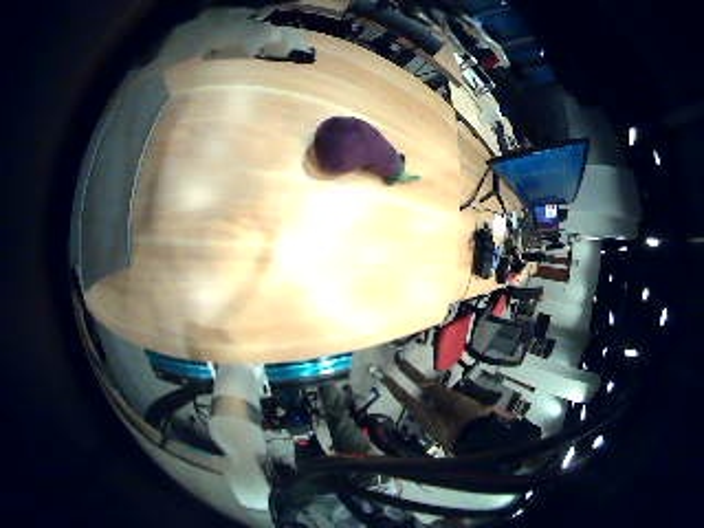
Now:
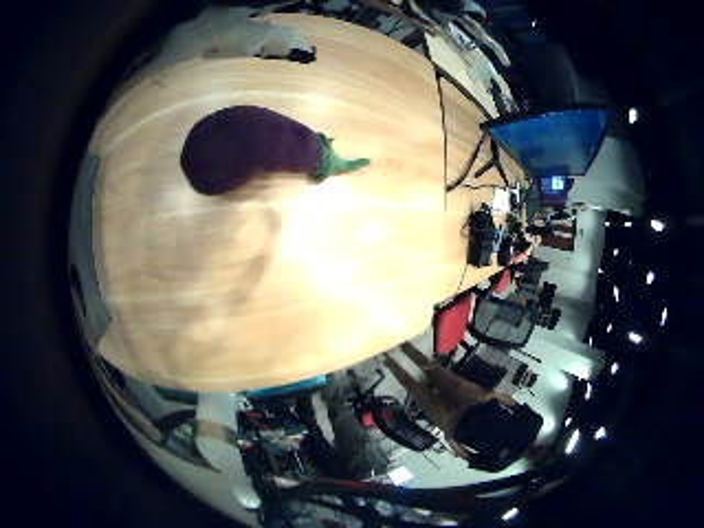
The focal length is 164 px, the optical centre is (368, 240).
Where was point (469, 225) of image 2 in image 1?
[474, 240]
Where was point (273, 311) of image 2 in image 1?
[342, 274]
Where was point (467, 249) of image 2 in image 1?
[471, 261]
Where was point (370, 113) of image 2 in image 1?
[417, 146]
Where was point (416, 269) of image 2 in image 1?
[439, 263]
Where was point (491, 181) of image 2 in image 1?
[492, 207]
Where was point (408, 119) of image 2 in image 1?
[438, 154]
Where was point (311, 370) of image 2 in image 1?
[353, 343]
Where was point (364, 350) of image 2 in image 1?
[396, 329]
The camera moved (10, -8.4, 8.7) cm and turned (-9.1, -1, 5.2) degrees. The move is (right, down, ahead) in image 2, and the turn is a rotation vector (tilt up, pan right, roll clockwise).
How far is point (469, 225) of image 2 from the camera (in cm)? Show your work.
Match in image 1: (474, 240)
Lens distortion: too large to triangulate
Depth ~ 50.8 cm
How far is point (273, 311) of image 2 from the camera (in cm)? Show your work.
Match in image 1: (342, 274)
Lens distortion: too large to triangulate
Depth ~ 20.9 cm
